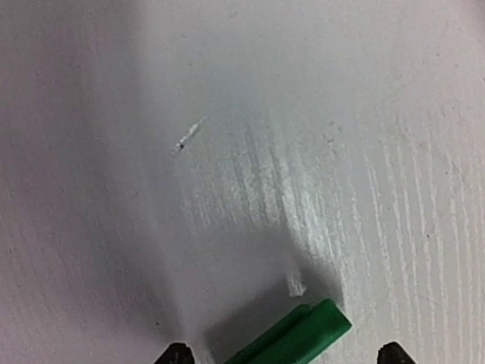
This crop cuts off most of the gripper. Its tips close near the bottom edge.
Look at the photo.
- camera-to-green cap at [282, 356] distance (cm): 10.5
